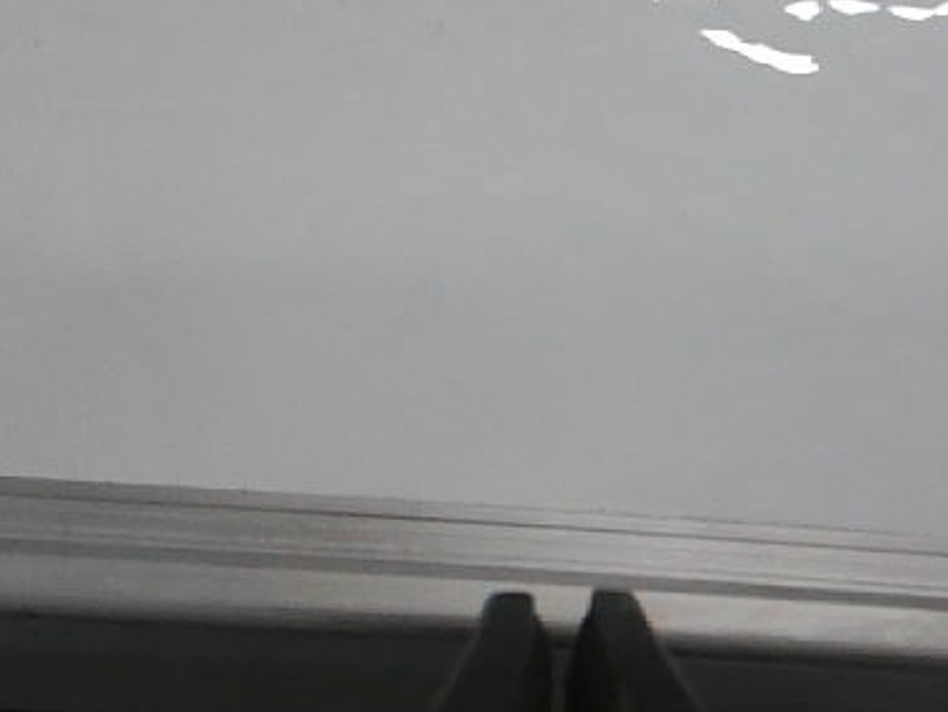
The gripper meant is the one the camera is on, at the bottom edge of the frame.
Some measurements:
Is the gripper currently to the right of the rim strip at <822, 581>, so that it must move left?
no

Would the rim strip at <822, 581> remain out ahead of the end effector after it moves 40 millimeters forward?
yes

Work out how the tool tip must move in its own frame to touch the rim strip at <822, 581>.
right: 39 millimeters, down: 28 millimeters, forward: 62 millimeters

